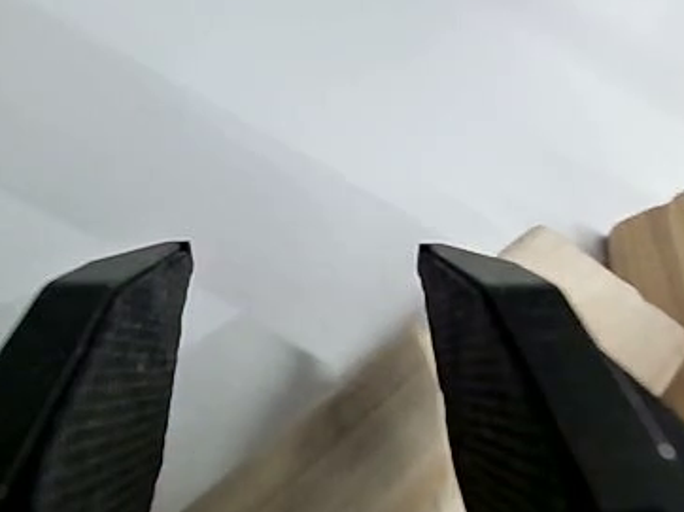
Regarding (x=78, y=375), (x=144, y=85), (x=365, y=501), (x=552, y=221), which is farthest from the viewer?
(x=552, y=221)

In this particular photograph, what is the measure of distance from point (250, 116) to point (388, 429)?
0.237 feet

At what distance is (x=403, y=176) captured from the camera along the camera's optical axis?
0.14m

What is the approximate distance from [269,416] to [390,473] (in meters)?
0.02

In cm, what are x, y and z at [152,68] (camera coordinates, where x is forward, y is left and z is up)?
(12.0, 4.2, 4.1)

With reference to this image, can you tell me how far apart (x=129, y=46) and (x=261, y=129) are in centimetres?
3.4

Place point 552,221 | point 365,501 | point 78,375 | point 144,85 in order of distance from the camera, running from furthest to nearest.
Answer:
point 552,221, point 144,85, point 365,501, point 78,375

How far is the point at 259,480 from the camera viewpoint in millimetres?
83

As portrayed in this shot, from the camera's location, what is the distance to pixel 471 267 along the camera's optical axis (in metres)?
0.08

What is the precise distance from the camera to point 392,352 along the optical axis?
0.11 metres

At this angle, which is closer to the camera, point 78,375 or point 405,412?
point 78,375

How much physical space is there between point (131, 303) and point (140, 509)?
0.03 m

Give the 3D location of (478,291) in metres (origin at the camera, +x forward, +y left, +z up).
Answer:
(0.075, -0.017, -0.004)

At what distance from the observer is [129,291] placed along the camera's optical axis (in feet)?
0.23

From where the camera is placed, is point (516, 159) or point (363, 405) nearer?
point (363, 405)

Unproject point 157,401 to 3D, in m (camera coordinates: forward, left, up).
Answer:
(0.083, 0.027, -0.021)

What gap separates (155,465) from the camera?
0.08 metres

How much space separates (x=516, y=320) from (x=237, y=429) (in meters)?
0.05

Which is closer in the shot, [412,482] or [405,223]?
[412,482]

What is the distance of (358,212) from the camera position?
125mm

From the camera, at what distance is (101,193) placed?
10.2cm

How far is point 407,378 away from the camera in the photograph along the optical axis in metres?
0.10

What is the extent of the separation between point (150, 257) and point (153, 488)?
0.03 m
